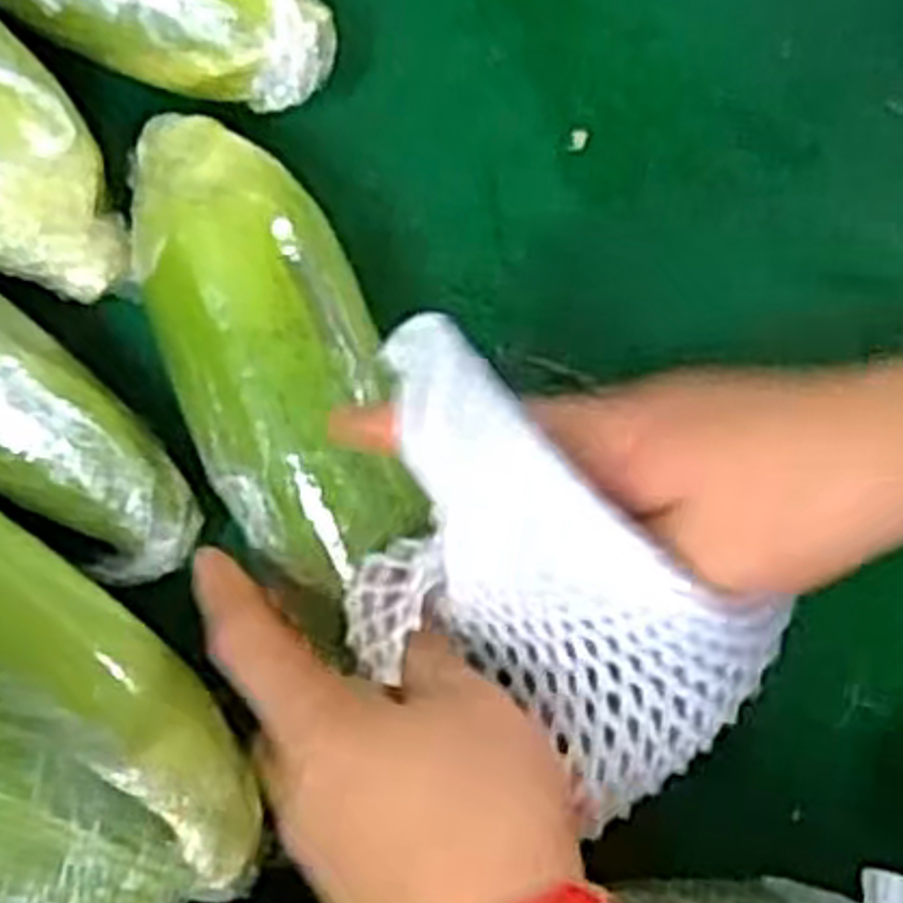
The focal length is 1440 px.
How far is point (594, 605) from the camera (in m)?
0.330
